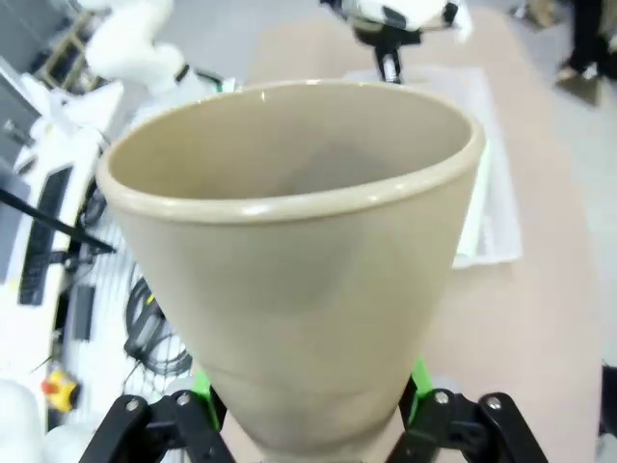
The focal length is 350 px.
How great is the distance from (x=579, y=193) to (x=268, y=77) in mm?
613

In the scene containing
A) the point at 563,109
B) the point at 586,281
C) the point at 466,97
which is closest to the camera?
the point at 586,281

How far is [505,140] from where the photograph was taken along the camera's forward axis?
0.484 meters

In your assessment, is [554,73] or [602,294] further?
[554,73]

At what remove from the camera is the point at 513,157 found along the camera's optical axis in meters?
0.472

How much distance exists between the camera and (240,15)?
2.193 meters

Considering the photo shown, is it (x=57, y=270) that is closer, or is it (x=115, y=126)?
(x=57, y=270)

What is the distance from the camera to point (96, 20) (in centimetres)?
217.4

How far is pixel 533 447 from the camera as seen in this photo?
0.224 ft

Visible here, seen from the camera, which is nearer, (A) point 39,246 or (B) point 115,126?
(A) point 39,246

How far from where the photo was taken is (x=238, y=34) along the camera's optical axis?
2089 mm

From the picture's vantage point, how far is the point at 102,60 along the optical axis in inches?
20.13

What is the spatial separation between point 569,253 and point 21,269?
1273mm

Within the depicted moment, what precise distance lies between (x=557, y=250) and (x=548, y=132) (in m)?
0.210

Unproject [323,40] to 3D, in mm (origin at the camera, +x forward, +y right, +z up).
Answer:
(664, 28, 439)

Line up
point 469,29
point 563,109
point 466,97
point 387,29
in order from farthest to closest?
1. point 563,109
2. point 469,29
3. point 466,97
4. point 387,29

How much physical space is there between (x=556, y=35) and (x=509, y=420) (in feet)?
8.277

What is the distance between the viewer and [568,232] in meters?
0.412

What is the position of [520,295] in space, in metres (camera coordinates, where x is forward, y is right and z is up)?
(0.407, 0.281, -0.067)

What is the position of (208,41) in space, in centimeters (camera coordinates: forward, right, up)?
(215.3, -73.1, 146.4)

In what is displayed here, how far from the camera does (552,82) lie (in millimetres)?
1433

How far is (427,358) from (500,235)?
198mm

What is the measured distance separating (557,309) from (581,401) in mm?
138
